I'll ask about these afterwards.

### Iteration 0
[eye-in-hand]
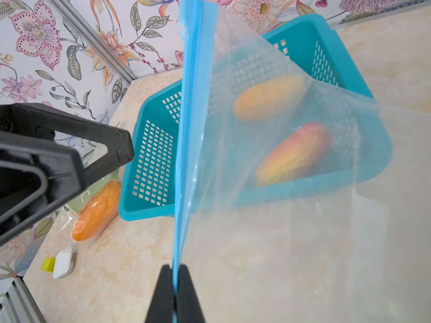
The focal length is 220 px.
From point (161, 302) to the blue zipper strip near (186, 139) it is 0.052 metres.
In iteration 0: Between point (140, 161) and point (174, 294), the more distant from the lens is point (140, 161).

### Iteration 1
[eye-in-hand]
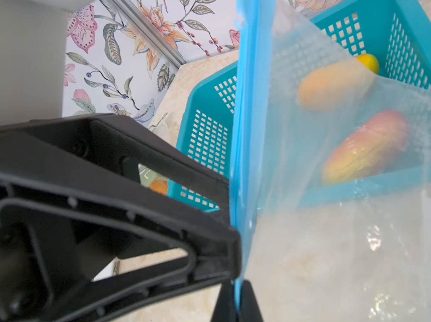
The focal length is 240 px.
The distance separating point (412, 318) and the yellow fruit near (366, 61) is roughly 0.280 metres.
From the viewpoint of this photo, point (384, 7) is 0.279 metres away.
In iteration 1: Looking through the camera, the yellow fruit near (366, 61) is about 0.295 metres away.
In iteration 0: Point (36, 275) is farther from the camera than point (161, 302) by 0.453 metres.
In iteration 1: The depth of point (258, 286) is 0.292 metres.
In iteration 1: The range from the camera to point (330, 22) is 0.320 metres.
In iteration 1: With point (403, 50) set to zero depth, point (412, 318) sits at -0.046 metres.
